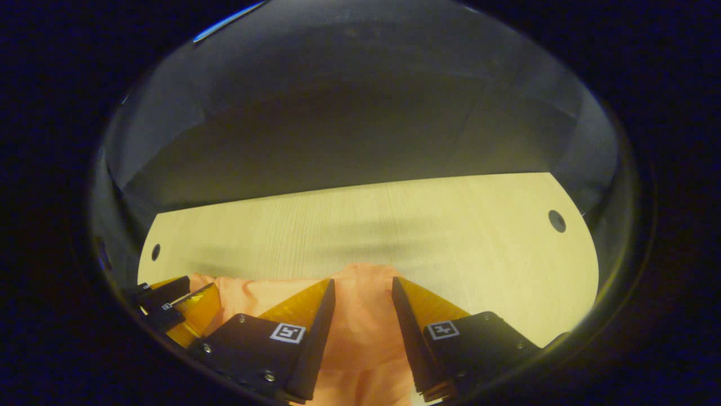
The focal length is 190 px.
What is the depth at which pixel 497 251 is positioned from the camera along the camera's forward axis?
0.208 m

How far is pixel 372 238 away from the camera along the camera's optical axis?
25.3 cm

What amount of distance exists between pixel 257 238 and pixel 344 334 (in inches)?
8.36

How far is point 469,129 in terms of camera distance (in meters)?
0.210

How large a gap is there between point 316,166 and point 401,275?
0.213 m

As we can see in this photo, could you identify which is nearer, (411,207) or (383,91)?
(383,91)

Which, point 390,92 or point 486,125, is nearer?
point 390,92

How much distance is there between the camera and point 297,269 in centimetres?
22.3

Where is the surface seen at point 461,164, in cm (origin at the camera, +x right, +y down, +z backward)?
(18.0, -8.7, -28.4)

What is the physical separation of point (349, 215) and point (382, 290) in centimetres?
14.3

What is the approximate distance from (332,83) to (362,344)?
32.1 cm

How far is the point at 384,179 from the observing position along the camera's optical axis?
0.309 m

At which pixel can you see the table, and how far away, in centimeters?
[394, 225], 26.5 centimeters

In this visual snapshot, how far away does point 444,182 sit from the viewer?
1.046 feet

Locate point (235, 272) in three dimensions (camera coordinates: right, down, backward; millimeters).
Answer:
(-197, 115, -214)

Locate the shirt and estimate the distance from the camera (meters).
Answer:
(360, 327), 0.160 meters

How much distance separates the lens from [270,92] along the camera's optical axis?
142 millimetres

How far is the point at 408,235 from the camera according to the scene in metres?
0.250

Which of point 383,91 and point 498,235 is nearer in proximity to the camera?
point 383,91
